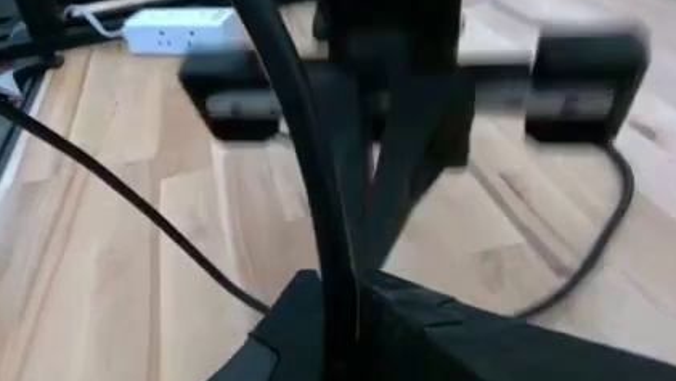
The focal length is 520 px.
3D distance between the surface at (79, 309) and the surface at (564, 206) (cm) = 30.9
camera range to the surface at (338, 254) (cm) = 8.9
depth to the surface at (262, 264) (cm) = 32.1
line length the surface at (479, 16) to the surface at (262, 264) (cm) = 42.3
depth excess of the surface at (79, 309) over the surface at (606, 356) (cm) = 24.2
the surface at (479, 16) camera depth (cm) = 60.5
